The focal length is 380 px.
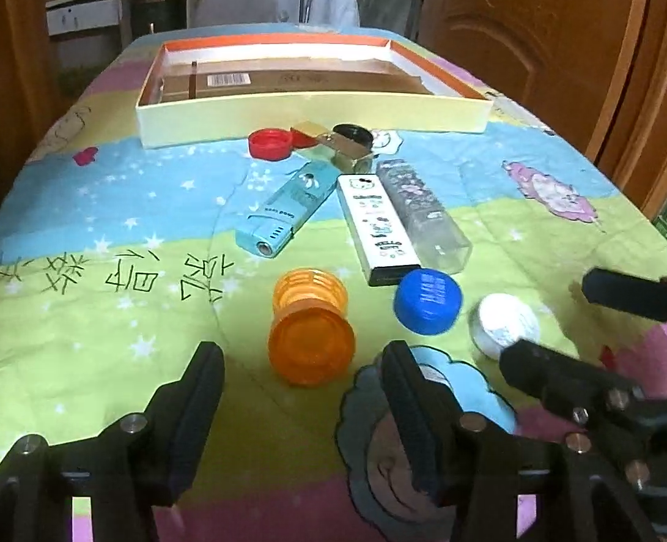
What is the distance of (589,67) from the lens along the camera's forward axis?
19.47 inches

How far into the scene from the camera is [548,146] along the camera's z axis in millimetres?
329

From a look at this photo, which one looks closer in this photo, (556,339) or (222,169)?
(556,339)

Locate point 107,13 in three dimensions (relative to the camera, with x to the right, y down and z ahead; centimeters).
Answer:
(-97.2, -112.9, 113.5)

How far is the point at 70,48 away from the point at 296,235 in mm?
2100

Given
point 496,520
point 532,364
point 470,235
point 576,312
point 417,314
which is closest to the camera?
point 496,520

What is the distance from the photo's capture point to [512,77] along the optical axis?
721mm

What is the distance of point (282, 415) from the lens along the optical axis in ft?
0.405

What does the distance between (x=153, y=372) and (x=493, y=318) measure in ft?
0.450

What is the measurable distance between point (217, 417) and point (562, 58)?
2.648 ft

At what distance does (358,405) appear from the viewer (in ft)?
0.427

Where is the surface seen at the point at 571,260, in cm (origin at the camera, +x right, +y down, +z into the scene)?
(14.9, -0.4, 20.1)

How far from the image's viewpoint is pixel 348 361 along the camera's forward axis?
131mm

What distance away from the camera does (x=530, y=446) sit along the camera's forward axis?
0.236 ft

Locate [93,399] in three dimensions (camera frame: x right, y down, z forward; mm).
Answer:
(-85, 48, 110)

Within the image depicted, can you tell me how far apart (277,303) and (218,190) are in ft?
0.310

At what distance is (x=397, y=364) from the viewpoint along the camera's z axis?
0.107 metres

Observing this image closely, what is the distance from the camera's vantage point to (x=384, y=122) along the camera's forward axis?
27.8 centimetres

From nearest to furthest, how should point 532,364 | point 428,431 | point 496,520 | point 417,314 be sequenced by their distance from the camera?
point 496,520
point 428,431
point 532,364
point 417,314

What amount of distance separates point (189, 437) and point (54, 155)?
0.839 ft

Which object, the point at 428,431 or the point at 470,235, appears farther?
the point at 470,235

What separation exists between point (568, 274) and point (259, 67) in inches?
14.45

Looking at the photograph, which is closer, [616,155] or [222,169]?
[222,169]
